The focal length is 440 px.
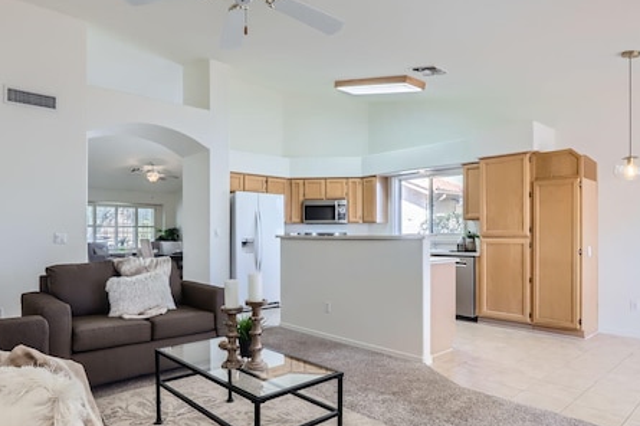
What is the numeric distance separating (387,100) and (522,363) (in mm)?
4719

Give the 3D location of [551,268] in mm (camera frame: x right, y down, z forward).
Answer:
(2645, 647, 5106)

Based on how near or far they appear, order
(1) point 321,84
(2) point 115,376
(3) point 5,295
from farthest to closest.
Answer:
(1) point 321,84, (3) point 5,295, (2) point 115,376

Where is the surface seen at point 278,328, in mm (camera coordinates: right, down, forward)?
(-497, 1362, 5008)

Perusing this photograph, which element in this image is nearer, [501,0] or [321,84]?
[501,0]

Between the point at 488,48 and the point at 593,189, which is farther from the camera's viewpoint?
the point at 593,189

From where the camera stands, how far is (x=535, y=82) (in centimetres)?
530

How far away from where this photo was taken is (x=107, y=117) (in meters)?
4.73

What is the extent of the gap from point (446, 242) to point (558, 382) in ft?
11.0

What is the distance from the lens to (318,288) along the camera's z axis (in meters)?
4.78

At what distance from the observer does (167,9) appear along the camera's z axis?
163 inches

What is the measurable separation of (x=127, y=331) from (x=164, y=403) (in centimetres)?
64

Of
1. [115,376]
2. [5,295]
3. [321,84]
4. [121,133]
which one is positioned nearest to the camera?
[115,376]

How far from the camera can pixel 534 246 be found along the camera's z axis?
207 inches

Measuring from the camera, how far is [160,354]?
2.51 metres

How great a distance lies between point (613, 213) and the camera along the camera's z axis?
206 inches

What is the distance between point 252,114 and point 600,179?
4897 mm

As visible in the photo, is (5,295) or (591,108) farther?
(591,108)

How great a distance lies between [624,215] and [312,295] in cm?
369

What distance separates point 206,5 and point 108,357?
314 centimetres

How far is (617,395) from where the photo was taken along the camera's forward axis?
3.18 m

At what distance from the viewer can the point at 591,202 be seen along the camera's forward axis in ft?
17.1

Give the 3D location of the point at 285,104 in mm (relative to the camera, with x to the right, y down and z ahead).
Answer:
(-610, -1846, 7586)
